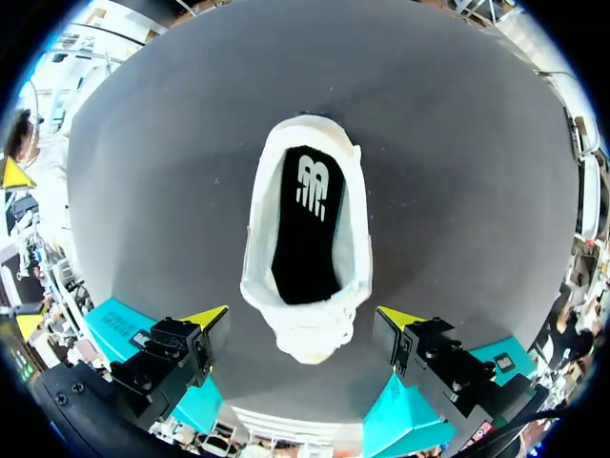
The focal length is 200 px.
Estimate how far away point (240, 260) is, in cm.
26.3
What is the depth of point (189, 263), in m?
0.281
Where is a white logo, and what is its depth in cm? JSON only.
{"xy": [312, 174], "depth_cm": 17.8}
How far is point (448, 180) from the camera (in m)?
0.196
